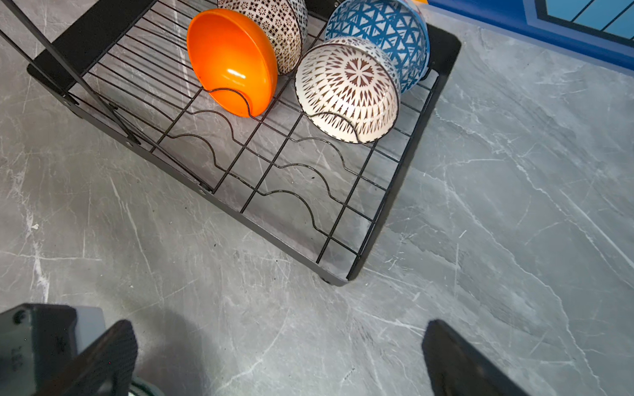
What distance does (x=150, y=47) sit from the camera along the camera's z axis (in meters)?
0.368

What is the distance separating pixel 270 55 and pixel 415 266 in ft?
0.828

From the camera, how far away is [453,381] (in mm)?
92

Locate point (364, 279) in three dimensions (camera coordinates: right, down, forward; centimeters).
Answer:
(4.6, 7.7, 30.7)

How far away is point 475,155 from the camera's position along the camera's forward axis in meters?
0.361

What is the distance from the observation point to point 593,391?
30.0cm

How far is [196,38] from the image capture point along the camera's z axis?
28.4 cm

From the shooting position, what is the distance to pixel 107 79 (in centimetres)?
34.7

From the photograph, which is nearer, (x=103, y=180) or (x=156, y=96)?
(x=103, y=180)

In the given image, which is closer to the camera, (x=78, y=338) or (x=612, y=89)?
(x=78, y=338)

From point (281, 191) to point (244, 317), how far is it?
0.128m

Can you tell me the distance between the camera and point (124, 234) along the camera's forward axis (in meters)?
0.295

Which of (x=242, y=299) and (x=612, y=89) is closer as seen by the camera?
(x=242, y=299)

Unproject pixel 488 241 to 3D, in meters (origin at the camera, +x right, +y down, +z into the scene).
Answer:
(0.179, 0.041, 0.331)

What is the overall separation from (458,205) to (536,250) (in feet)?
0.277

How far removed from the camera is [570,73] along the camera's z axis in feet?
1.346

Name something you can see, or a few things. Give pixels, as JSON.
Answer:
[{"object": "black wire dish rack", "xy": [373, 233]}]

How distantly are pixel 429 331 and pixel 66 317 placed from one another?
13.2 centimetres
